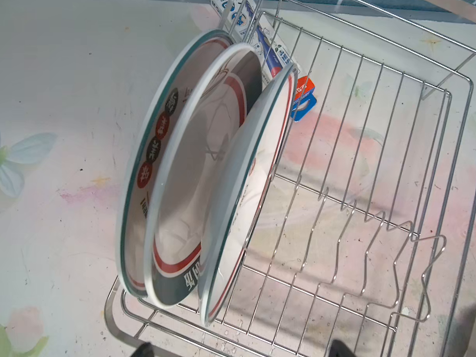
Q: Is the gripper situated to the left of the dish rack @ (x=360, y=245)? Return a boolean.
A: true
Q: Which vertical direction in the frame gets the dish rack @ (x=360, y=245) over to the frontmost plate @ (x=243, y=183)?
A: up
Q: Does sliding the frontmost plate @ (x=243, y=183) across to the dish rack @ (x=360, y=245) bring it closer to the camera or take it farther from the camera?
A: farther
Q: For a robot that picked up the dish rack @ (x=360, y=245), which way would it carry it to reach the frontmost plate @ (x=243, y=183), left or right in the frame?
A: left
